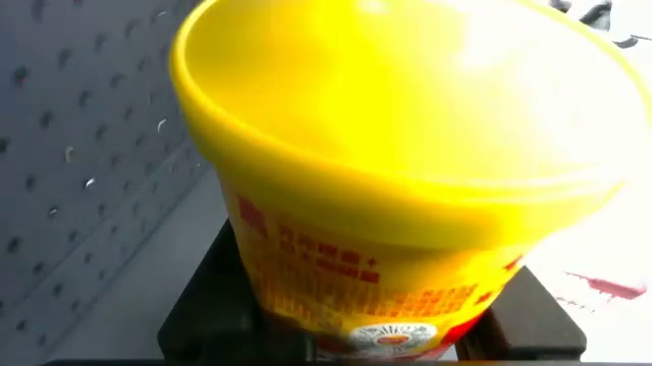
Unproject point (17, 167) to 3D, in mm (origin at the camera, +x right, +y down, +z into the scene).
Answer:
(-162, -14, 173)

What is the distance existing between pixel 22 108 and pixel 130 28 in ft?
0.285

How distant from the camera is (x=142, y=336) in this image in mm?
230

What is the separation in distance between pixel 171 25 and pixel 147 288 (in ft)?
0.664

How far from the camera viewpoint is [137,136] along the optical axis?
0.247m

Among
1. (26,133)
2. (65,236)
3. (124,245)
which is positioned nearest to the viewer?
(26,133)

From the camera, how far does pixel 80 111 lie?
0.199 meters

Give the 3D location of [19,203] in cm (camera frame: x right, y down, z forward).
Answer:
(-16.6, 0.6, 17.9)

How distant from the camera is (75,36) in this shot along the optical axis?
0.185 m

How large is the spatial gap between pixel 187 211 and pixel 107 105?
12.4 centimetres

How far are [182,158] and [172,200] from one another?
0.133 feet

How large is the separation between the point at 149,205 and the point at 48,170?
0.300 ft

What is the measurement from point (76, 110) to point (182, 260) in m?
0.135

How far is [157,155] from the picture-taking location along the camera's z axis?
27.2cm

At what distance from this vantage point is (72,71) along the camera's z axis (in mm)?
188

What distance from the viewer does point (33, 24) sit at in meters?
0.164

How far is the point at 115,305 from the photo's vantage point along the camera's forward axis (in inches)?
9.61

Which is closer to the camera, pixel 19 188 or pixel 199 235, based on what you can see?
pixel 19 188

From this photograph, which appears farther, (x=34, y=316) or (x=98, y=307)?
(x=98, y=307)

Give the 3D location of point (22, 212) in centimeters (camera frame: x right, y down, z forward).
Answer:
(-16.6, 1.1, 18.1)

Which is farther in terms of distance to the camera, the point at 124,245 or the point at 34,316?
the point at 124,245

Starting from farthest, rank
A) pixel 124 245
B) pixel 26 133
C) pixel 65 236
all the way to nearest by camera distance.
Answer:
pixel 124 245
pixel 65 236
pixel 26 133

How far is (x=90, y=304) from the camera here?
0.240 metres
